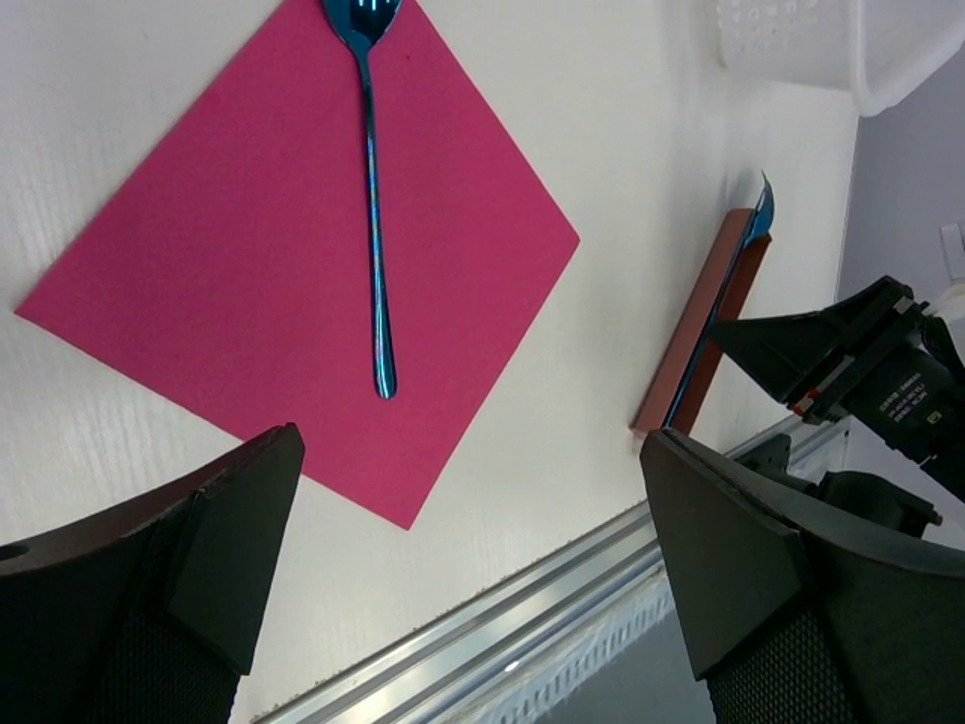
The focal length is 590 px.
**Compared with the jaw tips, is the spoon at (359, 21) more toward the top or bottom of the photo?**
Top.

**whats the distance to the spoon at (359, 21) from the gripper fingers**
0.194 metres.

